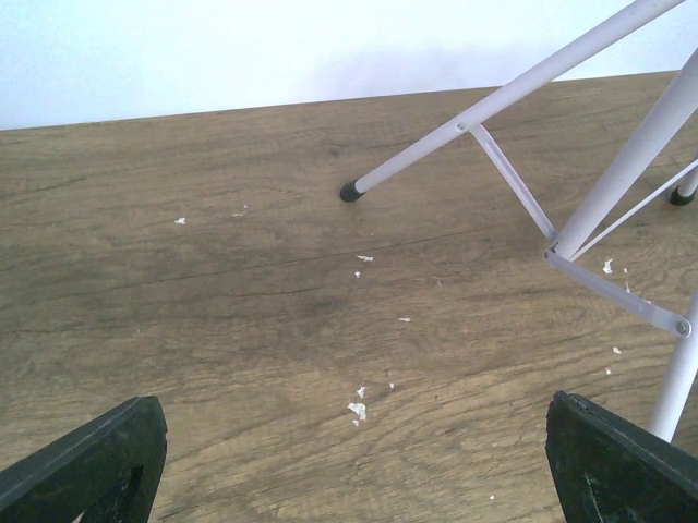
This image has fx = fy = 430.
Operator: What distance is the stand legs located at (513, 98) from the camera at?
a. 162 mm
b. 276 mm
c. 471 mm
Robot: b. 276 mm
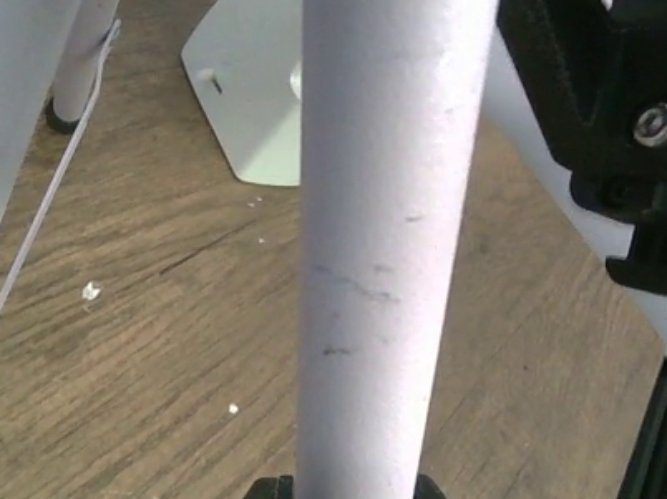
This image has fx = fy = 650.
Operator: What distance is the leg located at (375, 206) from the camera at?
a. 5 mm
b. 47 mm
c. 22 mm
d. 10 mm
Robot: b. 47 mm
